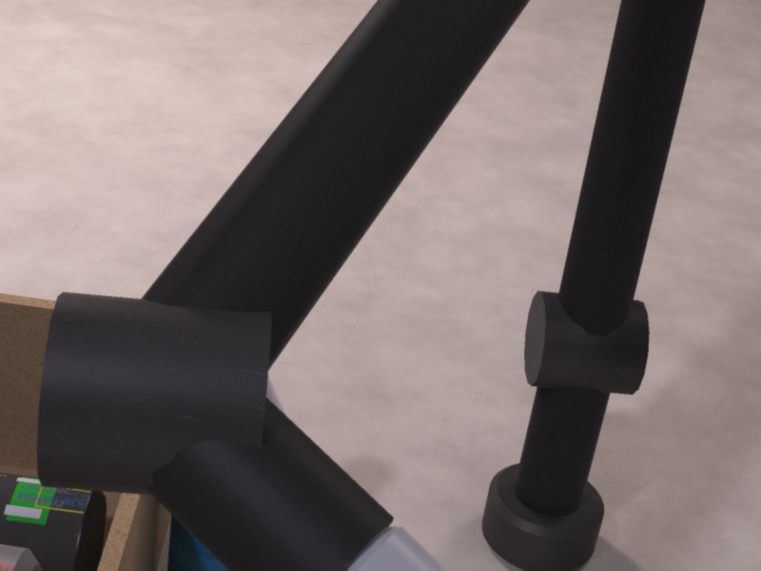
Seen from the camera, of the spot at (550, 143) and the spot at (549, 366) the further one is the spot at (550, 143).
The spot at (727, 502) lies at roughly 0.949 m from the camera.
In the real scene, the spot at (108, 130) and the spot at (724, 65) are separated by 0.703 m, point to point.
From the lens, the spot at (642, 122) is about 0.734 m away.
